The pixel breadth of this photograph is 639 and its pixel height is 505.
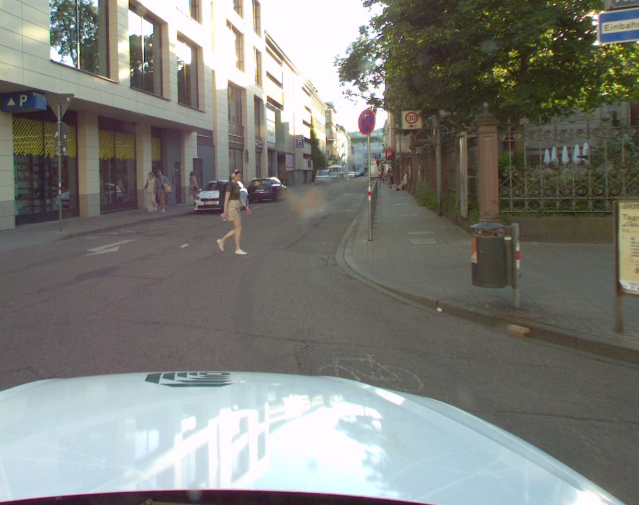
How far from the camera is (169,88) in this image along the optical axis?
2113cm

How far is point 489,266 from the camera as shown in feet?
22.0

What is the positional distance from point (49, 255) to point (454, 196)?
488 inches

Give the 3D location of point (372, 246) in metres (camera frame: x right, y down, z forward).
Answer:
(1.03, -0.16, 12.11)

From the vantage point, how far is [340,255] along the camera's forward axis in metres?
11.2

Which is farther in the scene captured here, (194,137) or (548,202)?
(194,137)

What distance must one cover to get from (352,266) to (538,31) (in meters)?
5.42

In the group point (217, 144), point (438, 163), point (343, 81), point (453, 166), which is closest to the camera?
point (453, 166)

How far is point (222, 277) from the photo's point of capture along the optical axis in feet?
27.7

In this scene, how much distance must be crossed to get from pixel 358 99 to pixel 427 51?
29773mm

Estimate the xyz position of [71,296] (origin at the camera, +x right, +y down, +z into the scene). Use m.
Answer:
(-3.40, 0.65, 6.72)

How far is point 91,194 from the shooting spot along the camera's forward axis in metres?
17.3

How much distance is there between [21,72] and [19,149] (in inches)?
127

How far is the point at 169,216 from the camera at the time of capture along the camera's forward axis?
19.9 m

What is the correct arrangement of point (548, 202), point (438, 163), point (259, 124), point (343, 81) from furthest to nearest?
point (259, 124) > point (343, 81) > point (438, 163) > point (548, 202)

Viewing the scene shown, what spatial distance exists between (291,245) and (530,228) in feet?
15.6

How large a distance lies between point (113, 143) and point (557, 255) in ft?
51.3

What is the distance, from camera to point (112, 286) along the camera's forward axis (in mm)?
7380

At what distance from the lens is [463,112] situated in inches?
548

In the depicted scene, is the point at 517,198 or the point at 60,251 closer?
the point at 60,251

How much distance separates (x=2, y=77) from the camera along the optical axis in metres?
10.5

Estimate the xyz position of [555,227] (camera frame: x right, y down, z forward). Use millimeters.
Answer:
(4311, -576, 11505)

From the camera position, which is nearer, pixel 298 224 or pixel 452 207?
pixel 452 207
